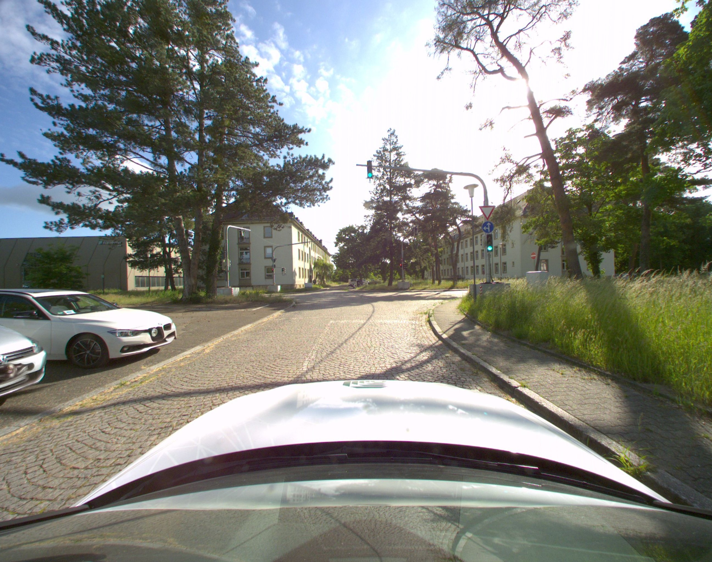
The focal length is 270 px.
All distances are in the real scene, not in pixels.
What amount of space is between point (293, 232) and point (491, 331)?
4415cm

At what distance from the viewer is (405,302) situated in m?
17.3

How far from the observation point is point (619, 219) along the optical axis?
21.0m

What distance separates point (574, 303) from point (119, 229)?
17646 mm

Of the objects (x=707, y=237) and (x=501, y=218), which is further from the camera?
(x=707, y=237)

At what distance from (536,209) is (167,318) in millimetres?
17142

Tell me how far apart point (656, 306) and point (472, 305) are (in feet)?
19.1

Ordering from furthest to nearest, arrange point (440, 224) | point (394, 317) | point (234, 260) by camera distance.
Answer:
1. point (234, 260)
2. point (440, 224)
3. point (394, 317)

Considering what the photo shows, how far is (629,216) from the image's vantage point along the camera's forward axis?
20.4m

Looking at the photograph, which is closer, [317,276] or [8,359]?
[8,359]

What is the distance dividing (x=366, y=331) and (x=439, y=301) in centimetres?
1134

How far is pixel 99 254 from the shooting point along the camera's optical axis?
45.8m

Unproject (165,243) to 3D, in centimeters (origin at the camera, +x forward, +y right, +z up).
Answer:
(3652, -2682, 482)

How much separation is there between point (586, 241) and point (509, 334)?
23.2 meters

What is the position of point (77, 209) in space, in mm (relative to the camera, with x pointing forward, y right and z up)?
(11652, -12423, 3015)

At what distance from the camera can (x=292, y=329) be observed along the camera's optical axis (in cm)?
867

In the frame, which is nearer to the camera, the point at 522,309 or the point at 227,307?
the point at 522,309

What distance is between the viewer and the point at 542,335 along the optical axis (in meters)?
5.32

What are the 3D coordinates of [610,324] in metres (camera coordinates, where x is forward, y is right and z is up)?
(4.44, 4.17, -0.74)

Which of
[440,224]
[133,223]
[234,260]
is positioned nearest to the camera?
[133,223]

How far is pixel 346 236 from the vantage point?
182 ft

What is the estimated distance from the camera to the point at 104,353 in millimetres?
5143

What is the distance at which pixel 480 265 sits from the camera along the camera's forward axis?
62.7m
